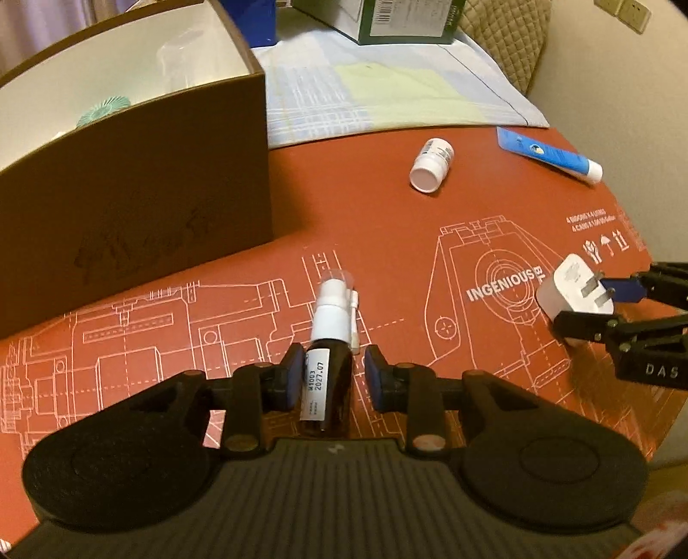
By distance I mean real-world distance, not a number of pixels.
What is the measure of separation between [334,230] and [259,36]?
0.344 m

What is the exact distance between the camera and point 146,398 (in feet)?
0.229

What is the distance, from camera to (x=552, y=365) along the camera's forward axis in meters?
0.178

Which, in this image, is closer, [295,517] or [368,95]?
[295,517]

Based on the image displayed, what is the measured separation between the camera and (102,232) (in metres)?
0.130

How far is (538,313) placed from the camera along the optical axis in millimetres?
198

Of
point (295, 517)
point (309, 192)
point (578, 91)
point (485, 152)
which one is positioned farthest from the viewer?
point (578, 91)

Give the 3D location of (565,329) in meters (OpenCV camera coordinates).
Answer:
(0.154, 0.039, 0.173)

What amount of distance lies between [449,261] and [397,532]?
0.640ft

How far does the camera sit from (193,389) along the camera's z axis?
7.9 centimetres

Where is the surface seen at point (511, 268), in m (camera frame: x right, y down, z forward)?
(0.131, -0.002, 0.216)

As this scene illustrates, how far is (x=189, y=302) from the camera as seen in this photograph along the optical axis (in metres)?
0.181

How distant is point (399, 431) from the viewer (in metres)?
0.155

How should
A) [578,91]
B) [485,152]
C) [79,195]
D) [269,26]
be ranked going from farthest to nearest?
[578,91], [269,26], [485,152], [79,195]

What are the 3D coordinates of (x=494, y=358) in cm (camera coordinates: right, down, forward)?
(10.0, 5.5, 17.9)

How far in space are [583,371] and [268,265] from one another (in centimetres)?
24.0

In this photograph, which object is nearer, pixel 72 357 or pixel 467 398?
pixel 467 398

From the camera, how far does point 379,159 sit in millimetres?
261

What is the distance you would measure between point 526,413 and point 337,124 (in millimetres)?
275

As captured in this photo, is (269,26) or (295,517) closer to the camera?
(295,517)

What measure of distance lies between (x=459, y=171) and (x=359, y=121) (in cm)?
10.4

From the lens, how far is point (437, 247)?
219 mm

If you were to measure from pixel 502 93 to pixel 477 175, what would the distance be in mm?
229
